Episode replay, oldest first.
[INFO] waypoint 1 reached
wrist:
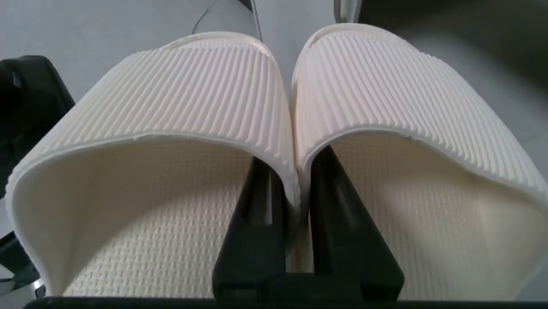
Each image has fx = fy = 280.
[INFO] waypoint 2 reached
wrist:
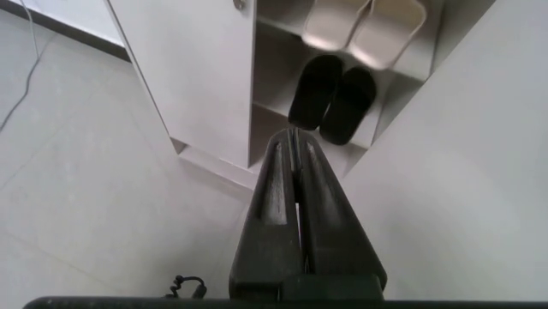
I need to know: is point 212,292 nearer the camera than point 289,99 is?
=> nope
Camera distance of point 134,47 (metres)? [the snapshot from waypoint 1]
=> 1.24
